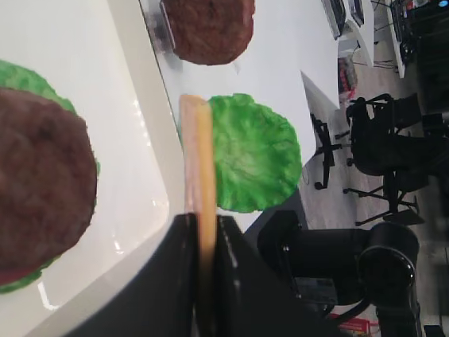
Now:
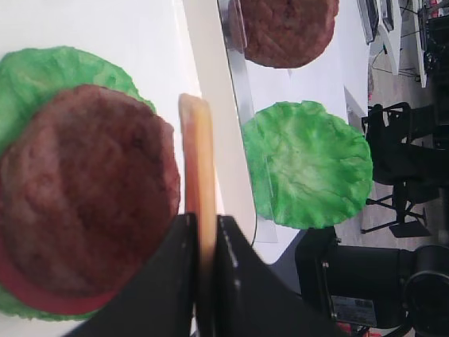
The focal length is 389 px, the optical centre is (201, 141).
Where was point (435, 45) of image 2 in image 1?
[411, 36]
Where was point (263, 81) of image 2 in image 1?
[207, 79]
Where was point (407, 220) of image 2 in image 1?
[400, 209]
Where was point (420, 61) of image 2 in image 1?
[397, 53]
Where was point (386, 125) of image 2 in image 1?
[371, 117]
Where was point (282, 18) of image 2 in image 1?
[207, 19]
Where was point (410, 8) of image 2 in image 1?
[382, 1]
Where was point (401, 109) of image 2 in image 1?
[384, 101]
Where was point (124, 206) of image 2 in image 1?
[33, 191]
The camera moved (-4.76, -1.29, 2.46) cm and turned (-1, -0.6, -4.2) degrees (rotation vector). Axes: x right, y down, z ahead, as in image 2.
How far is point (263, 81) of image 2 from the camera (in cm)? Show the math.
Match in image 1: (207, 79)
Lens distortion: small
With the camera's turn undone = (207, 79) rotated by (1, 0.6, 4.2) degrees = (216, 73)
Shift in x = 216 - 263 = -47 px
Pixels from centre = 216 - 201 = 15 px
Depth = (focal length * move right - pixels from centre * move ahead) / shift = (389 * (-4.76) - 15 * 2.46) / (-47) = (-1851.64 - 36.9) / (-47) = -1888.54 / (-47) = 40.2 cm
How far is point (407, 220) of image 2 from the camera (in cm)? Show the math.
Match in image 1: (400, 209)
Lens distortion: small
With the camera's turn undone = (400, 209) rotated by (1, 0.6, 4.2) degrees = (399, 217)
Shift in x = 399 - 407 = -8 px, too small to triangulate
Depth: about 311.0 cm
